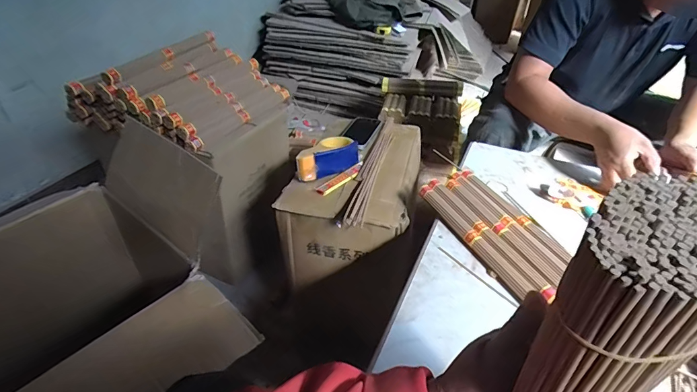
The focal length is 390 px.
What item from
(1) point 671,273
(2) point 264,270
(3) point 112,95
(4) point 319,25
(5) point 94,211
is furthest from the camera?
(4) point 319,25

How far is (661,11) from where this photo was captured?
864mm

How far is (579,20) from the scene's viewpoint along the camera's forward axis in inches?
34.15

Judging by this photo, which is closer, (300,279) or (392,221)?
(392,221)

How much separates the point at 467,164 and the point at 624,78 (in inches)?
19.81

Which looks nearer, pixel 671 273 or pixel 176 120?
pixel 671 273

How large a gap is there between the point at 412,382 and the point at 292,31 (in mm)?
1879

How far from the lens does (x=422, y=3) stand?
6.240 ft

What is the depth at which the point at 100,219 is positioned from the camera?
77.7cm

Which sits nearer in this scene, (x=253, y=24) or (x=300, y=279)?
(x=300, y=279)

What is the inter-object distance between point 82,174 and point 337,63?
115.1 cm

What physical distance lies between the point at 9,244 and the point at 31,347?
8.73 inches

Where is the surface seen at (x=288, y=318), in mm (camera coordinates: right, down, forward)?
(-163, 331, 1060)

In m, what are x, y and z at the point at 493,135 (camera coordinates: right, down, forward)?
(0.361, -0.152, 0.975)

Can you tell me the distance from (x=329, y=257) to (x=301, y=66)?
4.467 feet

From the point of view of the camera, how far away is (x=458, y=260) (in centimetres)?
63.5

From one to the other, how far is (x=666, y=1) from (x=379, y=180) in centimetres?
73.6

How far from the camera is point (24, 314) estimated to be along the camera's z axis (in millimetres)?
760

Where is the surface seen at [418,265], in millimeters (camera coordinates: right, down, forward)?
(112, 112, 628)

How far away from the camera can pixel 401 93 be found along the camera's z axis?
1536 millimetres

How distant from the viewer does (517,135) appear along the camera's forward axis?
37.53 inches

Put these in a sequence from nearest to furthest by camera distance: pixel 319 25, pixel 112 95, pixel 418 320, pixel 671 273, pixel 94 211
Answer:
pixel 671 273 < pixel 418 320 < pixel 94 211 < pixel 112 95 < pixel 319 25

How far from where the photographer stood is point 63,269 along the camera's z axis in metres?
0.777
